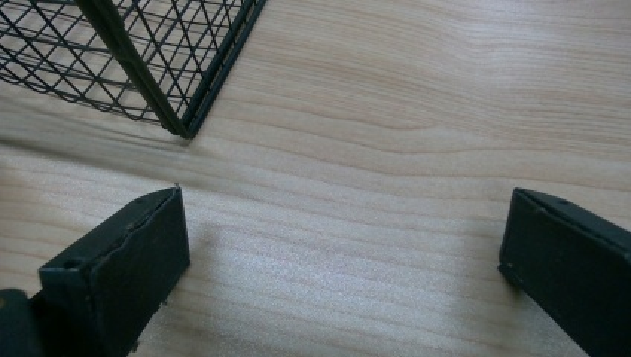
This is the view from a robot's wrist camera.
Taking depth into account, point x=284, y=94 and point x=533, y=113 are 4 in apart.
The distance from point x=585, y=323 to point x=539, y=18 is 5 in.
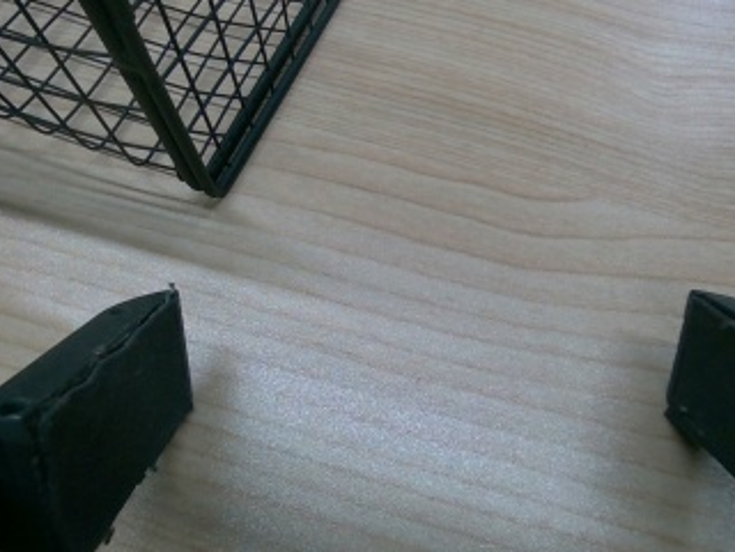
Taking depth into account, the basket @ x=200, y=173 and point x=368, y=309 are 2 in apart.
The distance from point x=393, y=86 to point x=641, y=192 is 3 in.
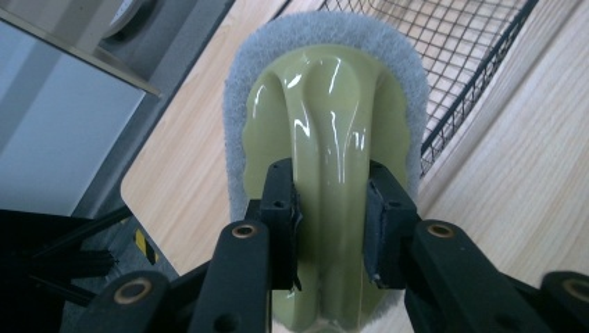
Taking depth into account, point x=446, y=125 and the pale green scrubber @ x=327, y=139 are 9 in apart.
The distance from point x=11, y=210 to point x=82, y=71 is 25 in.
